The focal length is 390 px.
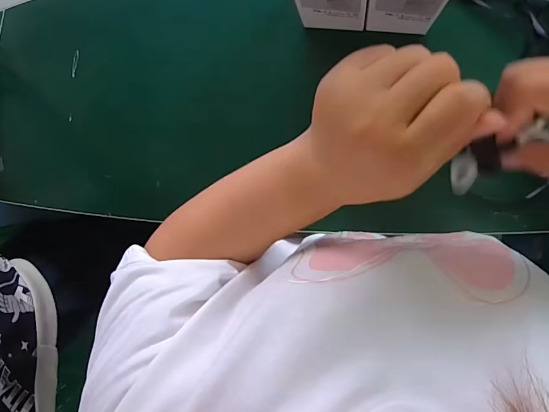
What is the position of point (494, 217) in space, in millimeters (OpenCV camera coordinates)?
(224, 16, 354)

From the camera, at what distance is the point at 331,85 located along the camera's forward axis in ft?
0.648

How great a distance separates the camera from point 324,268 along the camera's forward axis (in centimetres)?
25.1

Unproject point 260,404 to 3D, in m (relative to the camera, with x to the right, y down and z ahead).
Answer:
(-0.014, 0.107, 0.193)

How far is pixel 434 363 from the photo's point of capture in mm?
193

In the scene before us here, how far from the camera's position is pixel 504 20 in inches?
12.03

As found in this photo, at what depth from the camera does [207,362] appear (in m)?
0.209

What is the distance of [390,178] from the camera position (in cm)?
19.5

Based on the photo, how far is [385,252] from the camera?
25.8cm

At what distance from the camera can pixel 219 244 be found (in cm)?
30.2

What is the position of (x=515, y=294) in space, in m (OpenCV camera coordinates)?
(0.146, 0.060, 0.205)

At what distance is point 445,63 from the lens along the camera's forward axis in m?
0.164
